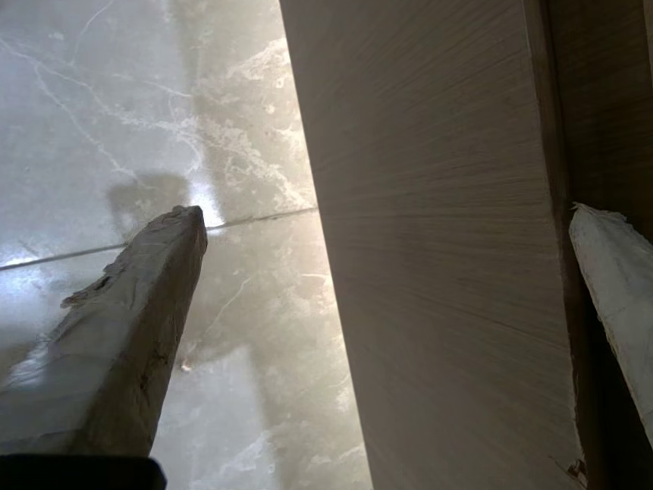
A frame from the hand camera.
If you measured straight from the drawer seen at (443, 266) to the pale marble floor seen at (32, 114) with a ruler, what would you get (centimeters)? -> 47.3cm
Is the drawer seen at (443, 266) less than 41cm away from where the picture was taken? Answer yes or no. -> yes
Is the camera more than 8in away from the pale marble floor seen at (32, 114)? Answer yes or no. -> yes
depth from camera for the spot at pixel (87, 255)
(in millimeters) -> 516mm
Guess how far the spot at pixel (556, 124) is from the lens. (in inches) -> 5.4in
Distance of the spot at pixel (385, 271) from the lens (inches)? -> 10.1in
